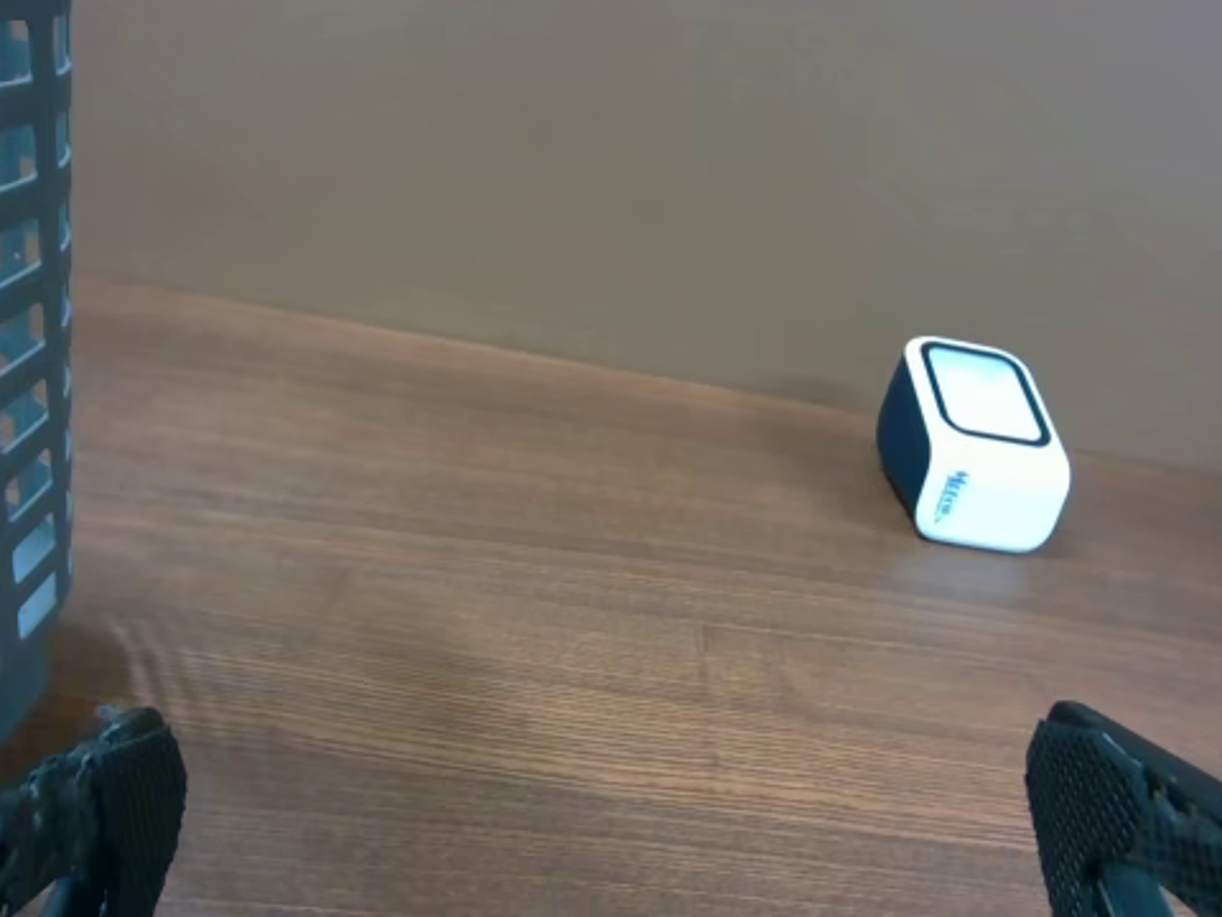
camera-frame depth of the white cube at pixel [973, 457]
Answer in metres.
0.476 meters.
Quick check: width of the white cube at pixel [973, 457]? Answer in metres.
0.113 meters.
